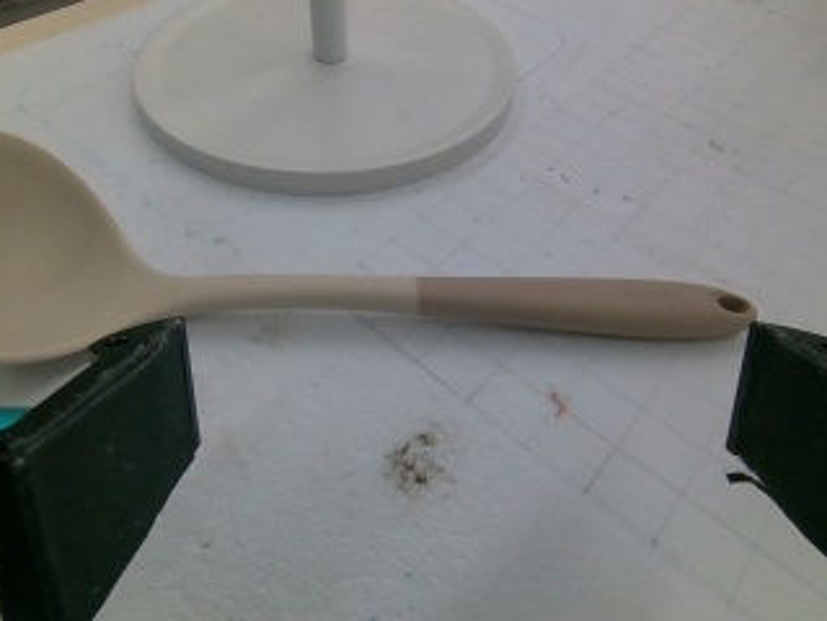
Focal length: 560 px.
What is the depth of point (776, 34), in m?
0.377
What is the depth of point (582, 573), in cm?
16.7
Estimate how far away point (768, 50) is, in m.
0.364
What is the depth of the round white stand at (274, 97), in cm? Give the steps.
Real size ≈ 19.5 cm
Opposite edges: (138, 97), (510, 97)
Apparent size = 510 - 138 = 372 px
Depth = focal length * real size / apparent size = 560 * 19.5 / 372 = 29.4 cm
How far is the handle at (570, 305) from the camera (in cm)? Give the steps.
Real size ≈ 12.9 cm
Opposite edges: (419, 301), (755, 312)
Apparent size = sqrt((755 - 419)^2 + (312 - 301)^2) = 336 px
Depth = focal length * real size / apparent size = 560 * 12.9 / 336 = 21.5 cm
